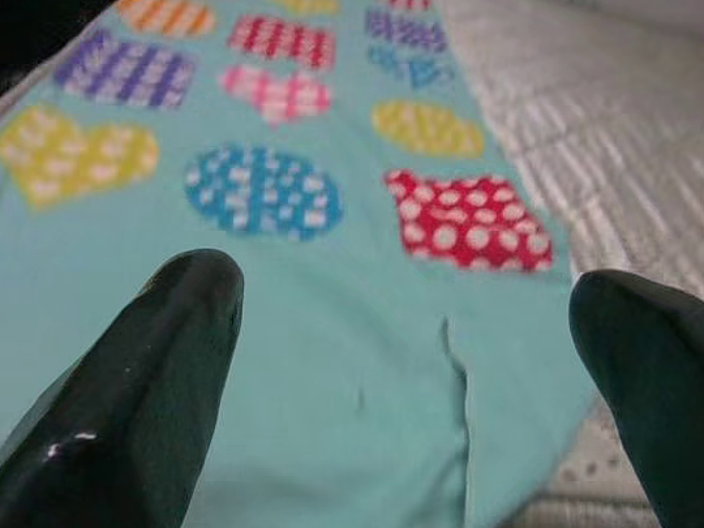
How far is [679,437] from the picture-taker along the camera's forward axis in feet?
0.227

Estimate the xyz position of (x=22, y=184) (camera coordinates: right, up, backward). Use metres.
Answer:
(-0.235, 0.057, -0.389)

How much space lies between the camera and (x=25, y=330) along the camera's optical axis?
30.2cm

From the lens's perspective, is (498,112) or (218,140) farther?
(498,112)

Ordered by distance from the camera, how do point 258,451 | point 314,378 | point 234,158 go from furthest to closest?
point 234,158 → point 314,378 → point 258,451

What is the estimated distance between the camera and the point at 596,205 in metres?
0.560

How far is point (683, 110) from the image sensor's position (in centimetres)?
88.6

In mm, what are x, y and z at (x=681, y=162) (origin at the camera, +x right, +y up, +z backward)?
(456, 141, -708)

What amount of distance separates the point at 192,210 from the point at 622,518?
0.349 metres

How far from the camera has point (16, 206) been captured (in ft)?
1.222

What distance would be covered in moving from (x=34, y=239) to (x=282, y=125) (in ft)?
0.849

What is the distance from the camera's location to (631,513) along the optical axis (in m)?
0.298

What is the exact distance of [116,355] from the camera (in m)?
0.066

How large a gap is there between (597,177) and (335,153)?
12.58 inches

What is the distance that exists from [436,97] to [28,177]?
47.2 centimetres

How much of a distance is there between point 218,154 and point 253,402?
25.5 cm

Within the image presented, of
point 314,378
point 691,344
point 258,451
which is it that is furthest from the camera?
point 314,378

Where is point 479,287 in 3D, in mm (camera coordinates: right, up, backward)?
(100, -18, -410)

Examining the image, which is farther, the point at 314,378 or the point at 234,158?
the point at 234,158

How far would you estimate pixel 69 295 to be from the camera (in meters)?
0.326

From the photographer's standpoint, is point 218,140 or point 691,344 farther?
point 218,140

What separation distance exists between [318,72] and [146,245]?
374 millimetres

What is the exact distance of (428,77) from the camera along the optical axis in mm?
725
